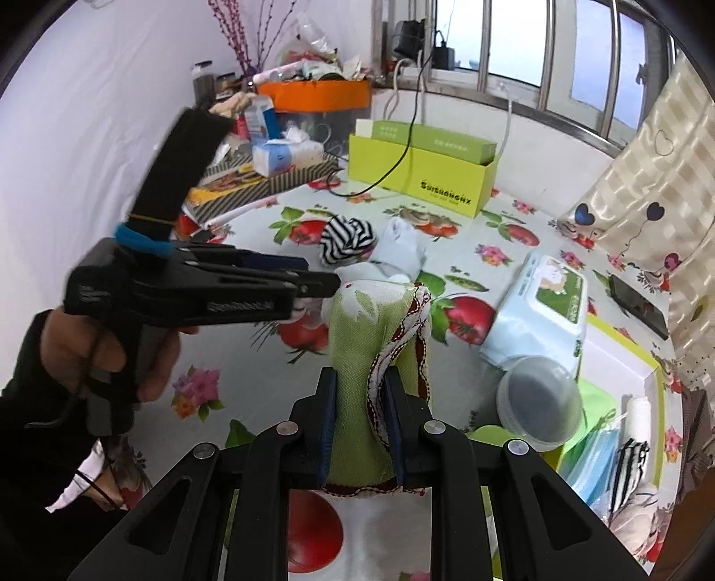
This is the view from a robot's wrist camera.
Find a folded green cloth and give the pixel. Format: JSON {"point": [358, 353]}
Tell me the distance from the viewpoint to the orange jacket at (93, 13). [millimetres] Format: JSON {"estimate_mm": null}
